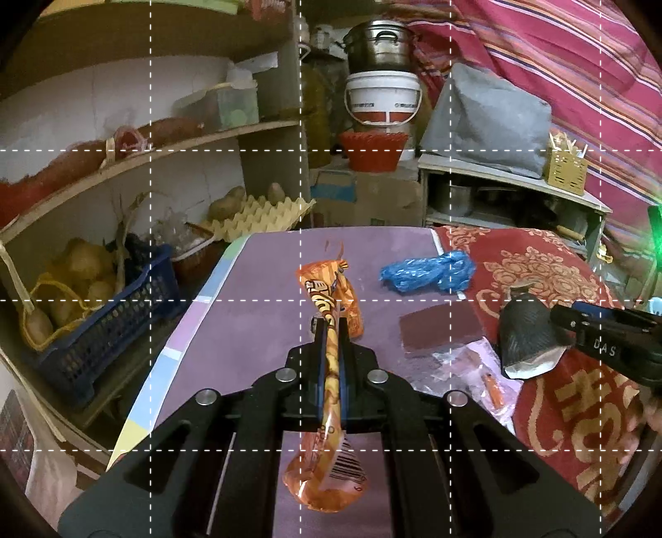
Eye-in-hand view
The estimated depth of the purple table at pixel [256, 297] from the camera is 0.332 metres.
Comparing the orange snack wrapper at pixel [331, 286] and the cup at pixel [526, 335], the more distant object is the cup.
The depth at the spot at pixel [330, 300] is 0.131 metres.
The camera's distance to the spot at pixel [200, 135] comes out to 0.422 metres.
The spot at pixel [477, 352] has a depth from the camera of 0.204 metres.
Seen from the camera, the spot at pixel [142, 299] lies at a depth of 0.346 metres.
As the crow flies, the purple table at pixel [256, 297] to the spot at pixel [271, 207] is 0.503 metres.
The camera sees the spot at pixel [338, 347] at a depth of 0.098 metres.
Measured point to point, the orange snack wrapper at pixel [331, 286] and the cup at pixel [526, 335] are 0.181 metres apart.
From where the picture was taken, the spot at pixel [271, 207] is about 0.775 metres away.
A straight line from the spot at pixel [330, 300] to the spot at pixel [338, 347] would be 0.037 metres long.
